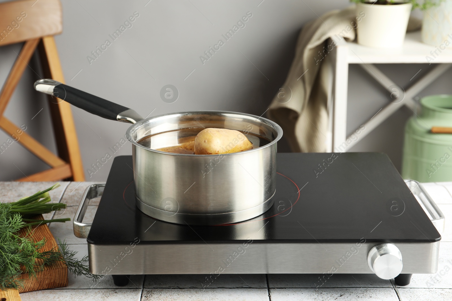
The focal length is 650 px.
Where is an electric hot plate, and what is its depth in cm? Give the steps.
Pixel: (280, 236)
Edge pixels: (76, 234), (440, 217)
Size in the image = sqrt((440 - 76)**2 + (234 - 217)**2) = 364 px
Physical size ~ 39.7 cm
Distance from the camera = focal length * physical size / size in the image = 650 * 39.7 / 364 = 70.9 cm
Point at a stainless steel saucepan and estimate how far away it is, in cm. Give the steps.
Pixel: (189, 173)
Edge pixels: (34, 86), (271, 197)
Size in the image = sqrt((271 - 34)**2 + (197 - 86)**2) = 262 px
Physical size ~ 29.0 cm
Distance from the camera = focal length * physical size / size in the image = 650 * 29.0 / 262 = 71.9 cm
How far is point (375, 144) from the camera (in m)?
1.652
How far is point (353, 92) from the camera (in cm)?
157.2
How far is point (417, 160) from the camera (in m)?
1.400
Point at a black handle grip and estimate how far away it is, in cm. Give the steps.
Pixel: (88, 101)
Edge pixels: (53, 89), (121, 112)
Size in the image = sqrt((121 - 53)**2 + (112 - 89)**2) = 72 px
Physical size ~ 9.2 cm
Distance from the camera = focal length * physical size / size in the image = 650 * 9.2 / 72 = 83.1 cm
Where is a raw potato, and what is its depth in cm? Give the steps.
Pixel: (220, 142)
Edge pixels: (195, 142), (250, 142)
Size in the image = 250 - 195 = 55 px
Physical size ~ 6.4 cm
Distance from the camera = focal length * physical size / size in the image = 650 * 6.4 / 55 = 75.6 cm
